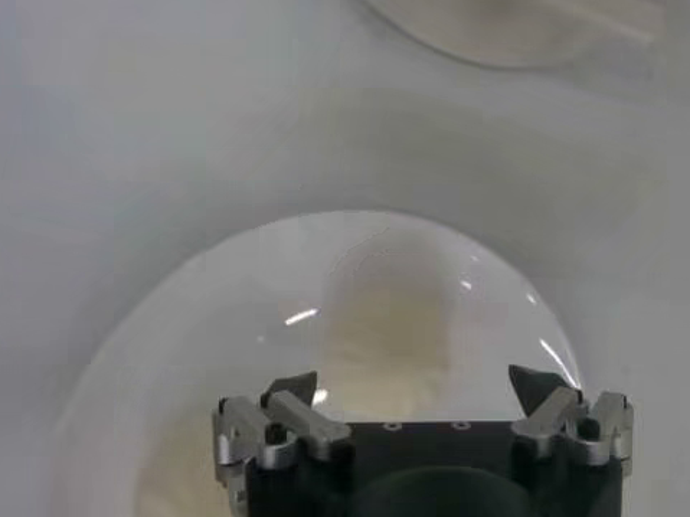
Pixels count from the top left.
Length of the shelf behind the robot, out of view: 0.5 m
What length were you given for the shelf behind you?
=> The shelf's length was given as 0.5 m.
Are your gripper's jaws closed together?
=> No, they're apart.
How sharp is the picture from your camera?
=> It's rather blurry, with soft edges and little fine detail.
Could you work out the distance between the plate at (190, 314) and pixel (45, 94)?
=> 13.8 centimeters
Determine whether the plate at (190, 314) is located at a distance greater than 21 centimeters from the camera.
=> yes
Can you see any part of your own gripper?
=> Yes, my gripper is visible at the bottom of the view.
